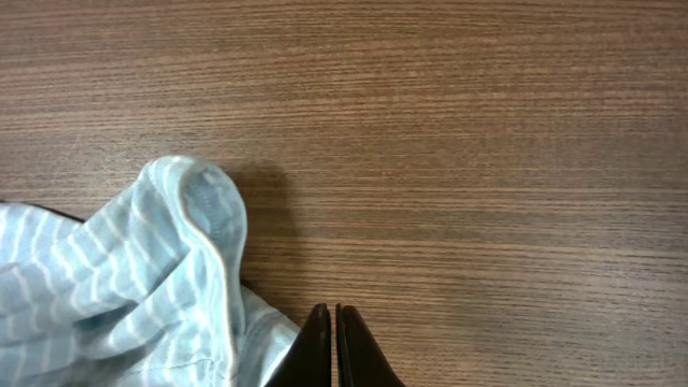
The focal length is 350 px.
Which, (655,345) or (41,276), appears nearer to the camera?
(655,345)

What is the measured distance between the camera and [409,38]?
0.549ft

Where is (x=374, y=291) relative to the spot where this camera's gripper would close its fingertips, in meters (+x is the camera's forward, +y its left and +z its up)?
(0.067, -0.016, -0.011)

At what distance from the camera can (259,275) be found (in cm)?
16.8

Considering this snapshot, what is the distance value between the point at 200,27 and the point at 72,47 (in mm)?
73

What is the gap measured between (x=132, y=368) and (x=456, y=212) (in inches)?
6.66

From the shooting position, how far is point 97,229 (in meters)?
0.161

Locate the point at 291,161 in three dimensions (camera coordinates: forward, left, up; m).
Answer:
(0.169, 0.024, 0.015)

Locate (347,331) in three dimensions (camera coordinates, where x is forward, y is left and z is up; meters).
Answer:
(0.074, -0.002, -0.030)

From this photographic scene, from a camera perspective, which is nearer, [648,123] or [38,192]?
[648,123]

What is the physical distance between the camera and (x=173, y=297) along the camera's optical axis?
6.15 inches

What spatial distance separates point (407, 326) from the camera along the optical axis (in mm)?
159

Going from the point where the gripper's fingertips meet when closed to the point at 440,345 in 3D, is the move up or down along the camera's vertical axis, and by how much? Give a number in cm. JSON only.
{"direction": "down", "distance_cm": 3.5}

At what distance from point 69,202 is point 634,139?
10.86 inches

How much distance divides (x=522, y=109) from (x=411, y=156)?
5.5cm

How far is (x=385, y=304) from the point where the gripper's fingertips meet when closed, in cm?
7.1

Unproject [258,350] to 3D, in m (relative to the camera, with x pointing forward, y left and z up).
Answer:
(0.149, 0.035, -0.068)

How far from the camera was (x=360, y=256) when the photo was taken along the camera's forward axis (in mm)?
163

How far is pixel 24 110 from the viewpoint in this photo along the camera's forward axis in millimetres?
186

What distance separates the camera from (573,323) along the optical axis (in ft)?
0.498

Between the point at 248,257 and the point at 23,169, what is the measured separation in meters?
0.134

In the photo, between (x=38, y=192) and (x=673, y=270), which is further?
(x=38, y=192)

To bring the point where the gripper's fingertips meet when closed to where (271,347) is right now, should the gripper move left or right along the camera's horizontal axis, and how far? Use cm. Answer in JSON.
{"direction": "left", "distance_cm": 2.9}

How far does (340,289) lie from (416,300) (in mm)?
35

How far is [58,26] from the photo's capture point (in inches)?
7.37
